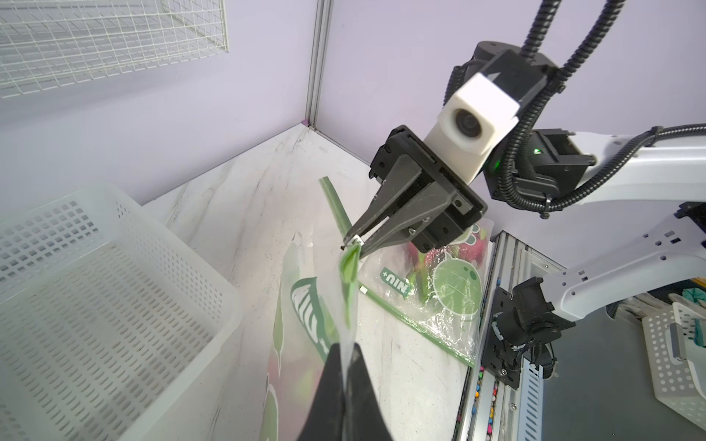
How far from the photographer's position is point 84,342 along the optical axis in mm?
359

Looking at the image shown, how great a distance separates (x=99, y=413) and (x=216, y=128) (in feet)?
1.725

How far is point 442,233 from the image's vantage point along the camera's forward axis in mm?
225

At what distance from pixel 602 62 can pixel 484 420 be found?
659mm

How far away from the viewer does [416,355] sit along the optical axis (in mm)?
466

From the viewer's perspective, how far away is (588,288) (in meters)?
0.375

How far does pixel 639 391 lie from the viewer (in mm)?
527

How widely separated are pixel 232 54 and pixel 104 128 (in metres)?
0.279

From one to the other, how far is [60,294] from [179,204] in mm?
226

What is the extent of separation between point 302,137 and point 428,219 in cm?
68.7

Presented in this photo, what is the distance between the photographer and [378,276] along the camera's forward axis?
1.758 ft

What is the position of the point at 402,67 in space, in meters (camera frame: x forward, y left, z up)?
(0.661, -0.148, 0.374)

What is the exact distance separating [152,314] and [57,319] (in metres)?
0.119

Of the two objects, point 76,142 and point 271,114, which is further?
point 271,114

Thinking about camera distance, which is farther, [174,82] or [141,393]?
[174,82]

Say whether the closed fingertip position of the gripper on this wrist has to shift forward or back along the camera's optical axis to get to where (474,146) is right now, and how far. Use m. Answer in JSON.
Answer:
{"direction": "forward", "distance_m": 0.057}

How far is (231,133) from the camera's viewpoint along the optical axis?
25.49 inches

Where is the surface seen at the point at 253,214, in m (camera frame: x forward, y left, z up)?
(0.576, 0.218, 0.007)

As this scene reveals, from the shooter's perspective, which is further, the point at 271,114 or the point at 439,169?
the point at 271,114

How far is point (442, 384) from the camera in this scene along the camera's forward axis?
0.446 m

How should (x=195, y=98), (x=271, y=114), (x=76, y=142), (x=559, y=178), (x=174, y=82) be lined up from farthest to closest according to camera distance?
(x=271, y=114) → (x=195, y=98) → (x=174, y=82) → (x=76, y=142) → (x=559, y=178)

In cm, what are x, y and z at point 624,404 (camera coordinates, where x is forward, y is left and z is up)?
(50.2, -56.4, -35.5)

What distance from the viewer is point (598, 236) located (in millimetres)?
635

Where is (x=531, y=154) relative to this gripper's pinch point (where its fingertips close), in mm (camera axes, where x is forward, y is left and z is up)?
(162, -191, 112)

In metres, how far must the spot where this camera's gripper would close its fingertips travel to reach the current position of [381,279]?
0.435

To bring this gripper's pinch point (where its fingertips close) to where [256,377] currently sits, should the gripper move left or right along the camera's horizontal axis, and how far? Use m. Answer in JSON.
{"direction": "left", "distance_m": 0.142}

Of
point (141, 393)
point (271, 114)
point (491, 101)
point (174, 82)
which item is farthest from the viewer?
point (271, 114)
